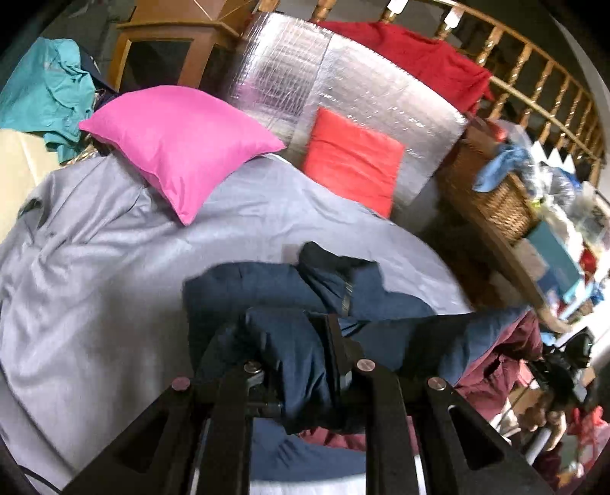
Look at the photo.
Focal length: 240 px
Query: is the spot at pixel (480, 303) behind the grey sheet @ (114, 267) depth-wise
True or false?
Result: true
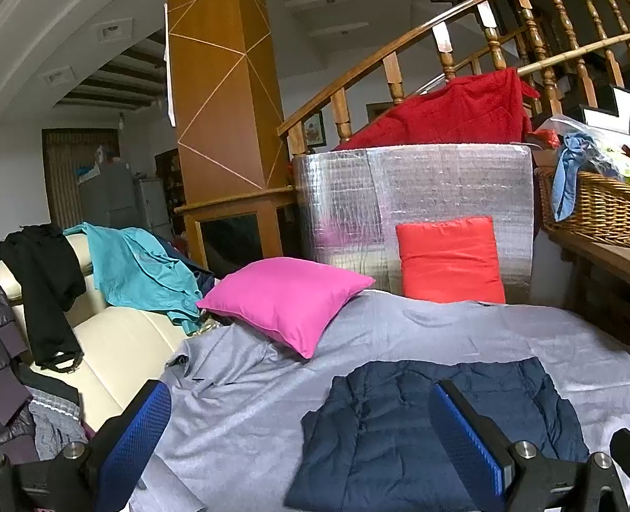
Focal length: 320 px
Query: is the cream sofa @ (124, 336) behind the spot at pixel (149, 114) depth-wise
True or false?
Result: false
